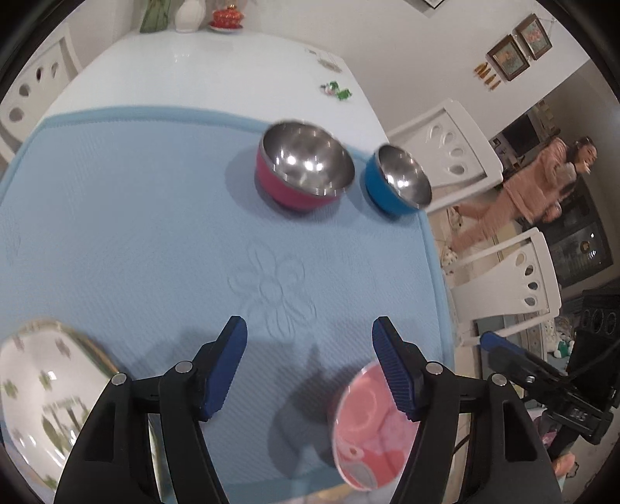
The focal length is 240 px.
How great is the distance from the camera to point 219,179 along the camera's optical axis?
0.252 metres

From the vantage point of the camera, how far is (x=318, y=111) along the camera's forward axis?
40.7 centimetres

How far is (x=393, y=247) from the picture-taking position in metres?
0.336

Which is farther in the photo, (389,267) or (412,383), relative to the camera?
(389,267)

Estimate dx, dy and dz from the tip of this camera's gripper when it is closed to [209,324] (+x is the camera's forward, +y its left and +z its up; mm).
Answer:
(69, 90, -25)

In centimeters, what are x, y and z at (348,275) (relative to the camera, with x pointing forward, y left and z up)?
(28.3, -4.9, -2.0)

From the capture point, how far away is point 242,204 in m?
0.255

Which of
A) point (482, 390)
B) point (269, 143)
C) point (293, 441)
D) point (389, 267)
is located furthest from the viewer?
point (389, 267)

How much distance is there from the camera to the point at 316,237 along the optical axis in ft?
0.925

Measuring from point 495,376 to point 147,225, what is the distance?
28.6 cm

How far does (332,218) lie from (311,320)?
5.27 inches

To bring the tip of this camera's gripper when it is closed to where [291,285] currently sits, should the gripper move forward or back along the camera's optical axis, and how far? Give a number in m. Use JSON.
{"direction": "forward", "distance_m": 0.118}

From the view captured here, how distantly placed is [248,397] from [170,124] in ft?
1.121

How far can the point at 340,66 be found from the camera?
59.0 centimetres

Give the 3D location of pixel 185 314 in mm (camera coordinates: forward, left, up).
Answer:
(192, 111, -50)

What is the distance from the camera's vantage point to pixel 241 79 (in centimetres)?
35.7

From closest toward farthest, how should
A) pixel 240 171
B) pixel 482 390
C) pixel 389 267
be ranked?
pixel 482 390
pixel 240 171
pixel 389 267

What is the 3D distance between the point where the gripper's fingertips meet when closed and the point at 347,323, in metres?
0.143

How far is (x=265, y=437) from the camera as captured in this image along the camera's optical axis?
178mm

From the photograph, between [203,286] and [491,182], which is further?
[491,182]

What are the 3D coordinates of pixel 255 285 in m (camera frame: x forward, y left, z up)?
(0.231, 0.052, -0.026)

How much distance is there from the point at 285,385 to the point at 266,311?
7.6cm

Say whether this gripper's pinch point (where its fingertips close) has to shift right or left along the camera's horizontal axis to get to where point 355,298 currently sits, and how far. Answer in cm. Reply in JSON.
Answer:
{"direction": "right", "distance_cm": 5.7}

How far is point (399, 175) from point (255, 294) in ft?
0.966

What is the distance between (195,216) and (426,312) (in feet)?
1.103

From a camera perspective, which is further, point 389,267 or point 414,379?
point 389,267

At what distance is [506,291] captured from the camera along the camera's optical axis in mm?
664
